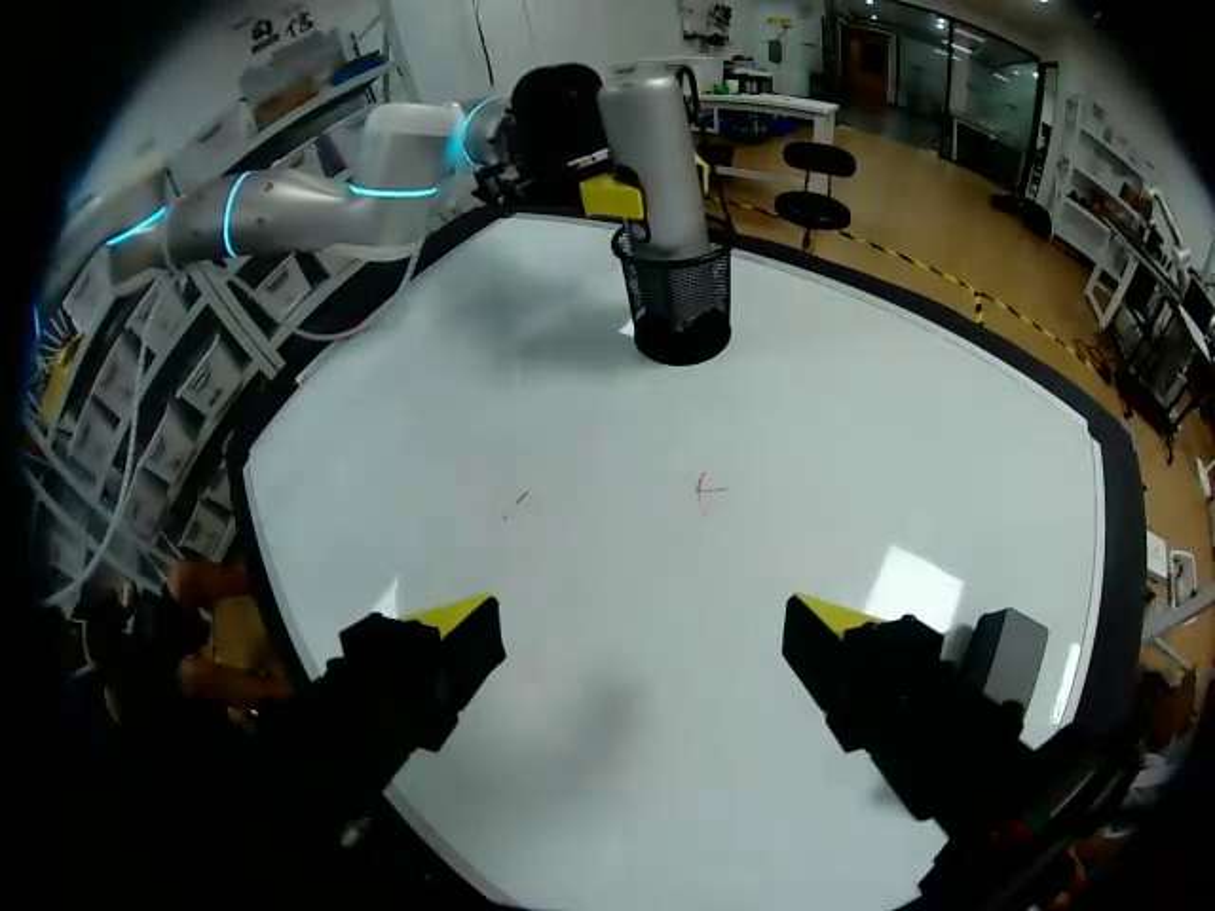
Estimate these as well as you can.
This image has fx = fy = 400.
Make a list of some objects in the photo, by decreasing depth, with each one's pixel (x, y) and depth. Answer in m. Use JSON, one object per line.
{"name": "black stool", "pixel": [813, 211], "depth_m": 1.272}
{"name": "black mesh pen holder", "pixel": [680, 308], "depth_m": 0.267}
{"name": "white workbench", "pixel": [642, 532], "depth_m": 0.240}

